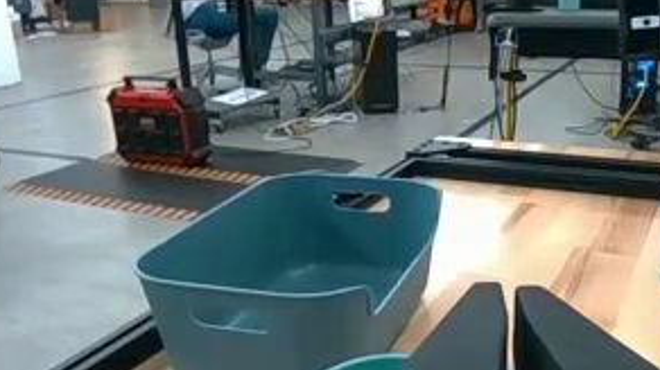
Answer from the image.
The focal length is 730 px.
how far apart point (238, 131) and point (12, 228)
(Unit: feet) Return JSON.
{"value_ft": 3.7}

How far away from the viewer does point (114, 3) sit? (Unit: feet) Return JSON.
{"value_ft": 16.9}

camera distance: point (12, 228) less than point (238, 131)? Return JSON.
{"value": true}

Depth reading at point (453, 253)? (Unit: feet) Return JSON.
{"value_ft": 1.6}

